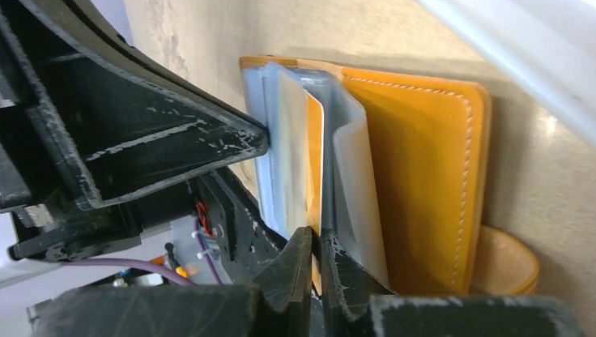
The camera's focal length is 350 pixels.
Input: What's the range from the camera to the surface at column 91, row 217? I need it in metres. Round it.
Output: 0.30 m
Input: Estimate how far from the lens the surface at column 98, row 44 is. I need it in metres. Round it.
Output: 0.14 m
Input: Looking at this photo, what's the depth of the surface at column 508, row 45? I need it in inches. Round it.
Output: 3 in
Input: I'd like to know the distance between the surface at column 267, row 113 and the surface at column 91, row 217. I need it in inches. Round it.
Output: 8 in
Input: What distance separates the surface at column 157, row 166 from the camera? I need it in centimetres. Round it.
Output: 17 cm
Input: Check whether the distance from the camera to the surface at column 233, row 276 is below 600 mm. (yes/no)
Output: yes
